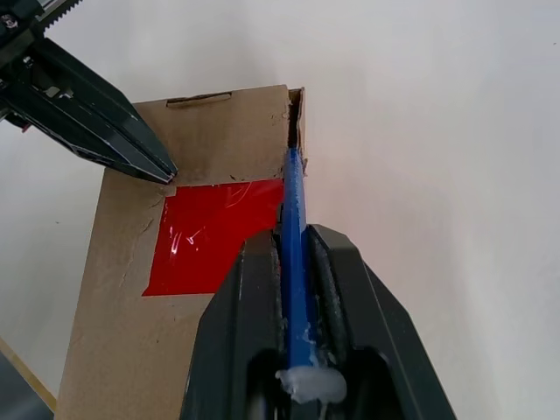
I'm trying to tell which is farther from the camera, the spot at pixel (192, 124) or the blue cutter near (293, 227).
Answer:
the spot at pixel (192, 124)
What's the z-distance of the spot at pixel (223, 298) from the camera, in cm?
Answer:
6.6 centimeters
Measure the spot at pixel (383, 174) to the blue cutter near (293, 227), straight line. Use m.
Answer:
0.126 meters
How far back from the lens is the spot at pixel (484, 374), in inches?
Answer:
6.0 inches
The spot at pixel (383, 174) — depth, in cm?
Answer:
19.4 centimeters
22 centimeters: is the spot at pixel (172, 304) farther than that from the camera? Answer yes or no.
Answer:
no
